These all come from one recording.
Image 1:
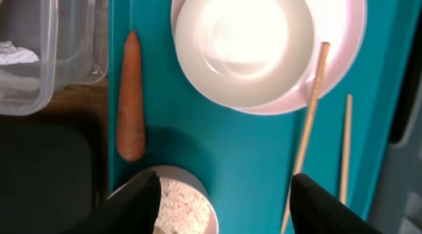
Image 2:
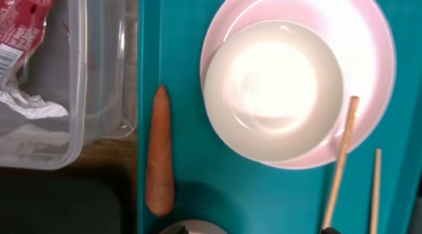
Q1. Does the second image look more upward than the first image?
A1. Yes

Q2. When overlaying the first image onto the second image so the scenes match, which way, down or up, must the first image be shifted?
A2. Down

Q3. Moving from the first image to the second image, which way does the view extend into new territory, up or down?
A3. Up

